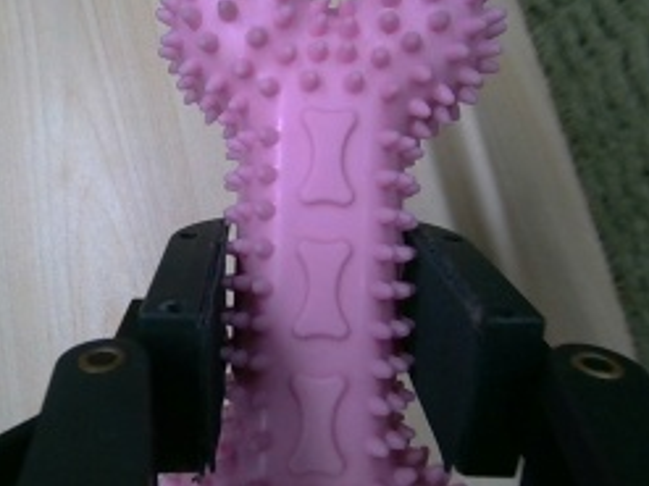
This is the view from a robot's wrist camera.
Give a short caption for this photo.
A black robotic gripper holds a pink, spiky bone-shaped toy above a light wooden surface.

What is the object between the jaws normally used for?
Being chewed by a dog

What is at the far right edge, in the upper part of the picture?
It is a green, textured surface that looks like a carpet or mat.

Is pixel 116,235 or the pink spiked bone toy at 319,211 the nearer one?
the pink spiked bone toy at 319,211

